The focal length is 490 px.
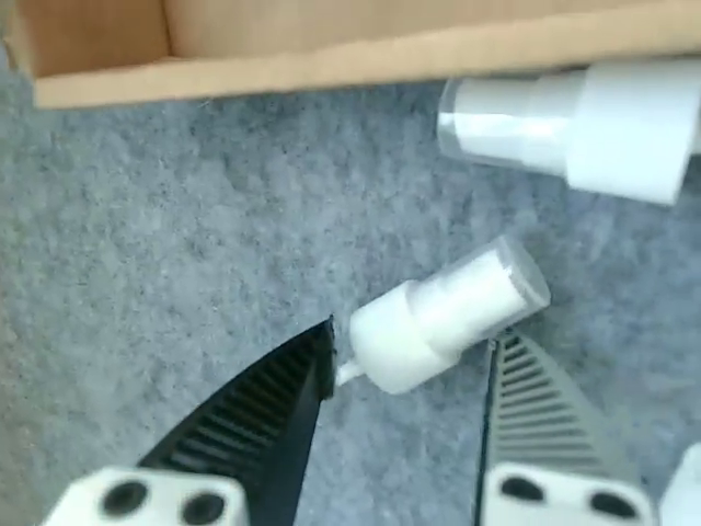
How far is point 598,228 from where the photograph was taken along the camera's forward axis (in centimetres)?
10.2

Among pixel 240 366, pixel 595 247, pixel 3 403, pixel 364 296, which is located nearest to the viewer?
pixel 595 247

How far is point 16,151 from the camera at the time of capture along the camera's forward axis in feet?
0.545

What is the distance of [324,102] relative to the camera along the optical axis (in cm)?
11.6

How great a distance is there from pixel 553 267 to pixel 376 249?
4.1 centimetres

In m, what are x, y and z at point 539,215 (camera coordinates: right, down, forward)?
(0.040, -0.010, 0.105)

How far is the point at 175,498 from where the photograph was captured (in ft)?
0.240

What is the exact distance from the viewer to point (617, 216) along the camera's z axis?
0.327 feet

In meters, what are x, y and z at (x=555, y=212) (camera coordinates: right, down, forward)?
(0.043, -0.010, 0.104)

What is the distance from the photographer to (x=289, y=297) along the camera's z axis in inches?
5.49

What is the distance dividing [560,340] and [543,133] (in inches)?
2.04

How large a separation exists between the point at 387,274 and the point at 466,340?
0.088 feet

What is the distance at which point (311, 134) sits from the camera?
0.120 meters

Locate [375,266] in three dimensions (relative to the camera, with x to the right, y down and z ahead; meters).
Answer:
(0.006, 0.001, 0.125)

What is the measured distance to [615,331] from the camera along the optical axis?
0.107m

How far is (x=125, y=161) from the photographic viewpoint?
0.148 metres

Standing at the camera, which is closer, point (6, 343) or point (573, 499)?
point (573, 499)

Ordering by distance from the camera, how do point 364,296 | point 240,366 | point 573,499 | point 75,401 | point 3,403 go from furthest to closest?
point 3,403 > point 75,401 > point 240,366 > point 364,296 > point 573,499

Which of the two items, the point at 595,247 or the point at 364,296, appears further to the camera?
the point at 364,296

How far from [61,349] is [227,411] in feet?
0.428

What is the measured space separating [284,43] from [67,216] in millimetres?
101

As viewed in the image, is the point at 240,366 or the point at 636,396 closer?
the point at 636,396

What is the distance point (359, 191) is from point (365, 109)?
1.9 centimetres
